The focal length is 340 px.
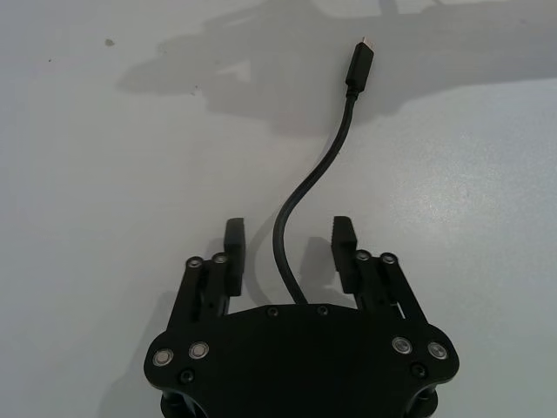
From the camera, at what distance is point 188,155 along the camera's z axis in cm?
19.3

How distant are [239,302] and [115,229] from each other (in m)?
0.079

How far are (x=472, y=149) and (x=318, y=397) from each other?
0.531 feet

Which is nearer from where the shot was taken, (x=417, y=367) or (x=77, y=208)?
(x=417, y=367)

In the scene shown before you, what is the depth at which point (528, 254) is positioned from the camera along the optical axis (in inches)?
6.99

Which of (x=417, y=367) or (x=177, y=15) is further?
(x=177, y=15)

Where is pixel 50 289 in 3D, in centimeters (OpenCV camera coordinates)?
(-12.3, 4.3, 18.4)

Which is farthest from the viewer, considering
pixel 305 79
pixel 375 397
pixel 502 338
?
pixel 305 79

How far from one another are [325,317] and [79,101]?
7.32 inches

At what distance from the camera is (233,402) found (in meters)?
0.093

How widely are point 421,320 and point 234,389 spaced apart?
7.1cm

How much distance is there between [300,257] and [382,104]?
0.099 metres

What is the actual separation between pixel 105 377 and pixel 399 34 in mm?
251

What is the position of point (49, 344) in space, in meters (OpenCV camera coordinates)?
(-0.119, 0.070, 0.176)

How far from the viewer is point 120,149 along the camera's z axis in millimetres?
194

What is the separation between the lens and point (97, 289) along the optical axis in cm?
18.4

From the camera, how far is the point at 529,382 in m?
0.164

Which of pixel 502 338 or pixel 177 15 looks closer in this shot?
pixel 502 338

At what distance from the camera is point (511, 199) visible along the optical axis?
0.184 metres

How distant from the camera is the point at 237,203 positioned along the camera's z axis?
18.8 cm

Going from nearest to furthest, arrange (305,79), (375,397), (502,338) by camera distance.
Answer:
(375,397) → (502,338) → (305,79)

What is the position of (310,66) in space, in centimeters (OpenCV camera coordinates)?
(1.9, -8.5, 20.2)

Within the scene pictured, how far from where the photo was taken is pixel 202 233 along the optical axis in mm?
185
